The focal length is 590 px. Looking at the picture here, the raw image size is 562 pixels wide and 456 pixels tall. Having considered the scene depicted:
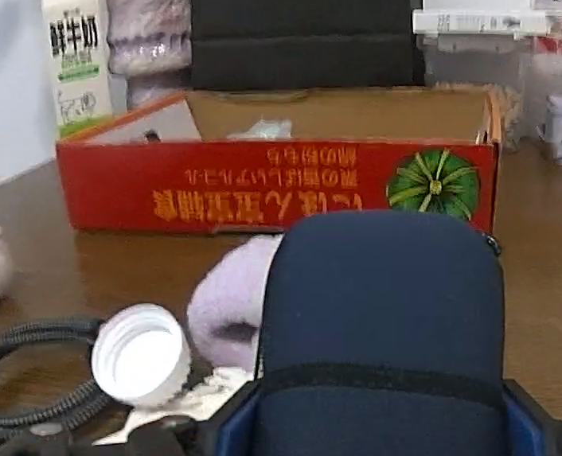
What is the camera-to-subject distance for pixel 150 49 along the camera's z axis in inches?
26.36

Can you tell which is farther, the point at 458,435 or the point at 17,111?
the point at 17,111

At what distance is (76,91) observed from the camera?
0.683 metres

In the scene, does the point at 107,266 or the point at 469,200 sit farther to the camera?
the point at 107,266

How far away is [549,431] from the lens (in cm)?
9.0

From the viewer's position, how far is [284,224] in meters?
0.402

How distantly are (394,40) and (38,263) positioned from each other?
398 millimetres

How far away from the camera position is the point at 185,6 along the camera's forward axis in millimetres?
661

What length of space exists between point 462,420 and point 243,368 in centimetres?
15.1

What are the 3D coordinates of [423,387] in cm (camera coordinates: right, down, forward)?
(2.7, 3.1, 10.8)

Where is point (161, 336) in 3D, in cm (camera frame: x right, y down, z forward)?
(-5.0, 4.4, 23.8)

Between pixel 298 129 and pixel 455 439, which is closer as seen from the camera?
pixel 455 439

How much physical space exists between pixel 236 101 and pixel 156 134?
0.099 m

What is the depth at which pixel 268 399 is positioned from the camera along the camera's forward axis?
114 millimetres

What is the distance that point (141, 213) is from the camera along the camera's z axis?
43.6 centimetres

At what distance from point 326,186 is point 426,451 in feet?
0.953

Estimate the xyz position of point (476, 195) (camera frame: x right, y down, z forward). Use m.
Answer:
(0.121, -0.021, 0.353)

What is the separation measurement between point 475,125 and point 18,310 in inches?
17.25

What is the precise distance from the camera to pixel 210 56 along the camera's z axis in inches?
25.93

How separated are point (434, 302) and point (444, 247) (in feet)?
0.049

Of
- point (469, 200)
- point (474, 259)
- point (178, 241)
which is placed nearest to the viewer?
point (474, 259)

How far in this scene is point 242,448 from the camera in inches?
4.18

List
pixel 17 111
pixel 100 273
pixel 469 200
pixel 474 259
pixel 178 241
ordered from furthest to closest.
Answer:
pixel 17 111, pixel 178 241, pixel 100 273, pixel 469 200, pixel 474 259
